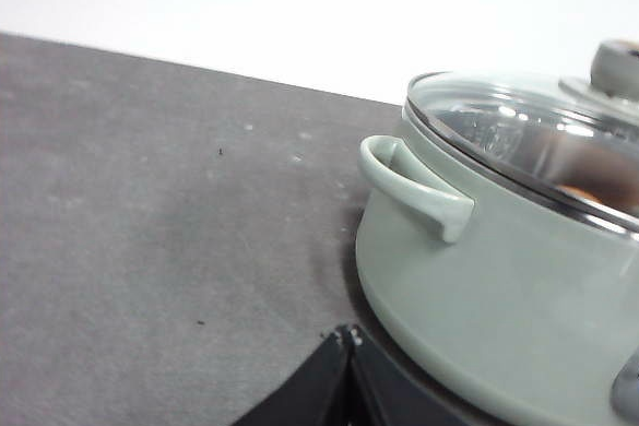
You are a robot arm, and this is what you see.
which way to nudge the arm for the steamer at 515,296, left or right
Answer: right
how far ahead along the gripper direction is the steamer at 515,296
(Unit: mm) Just the number.
Answer: 91
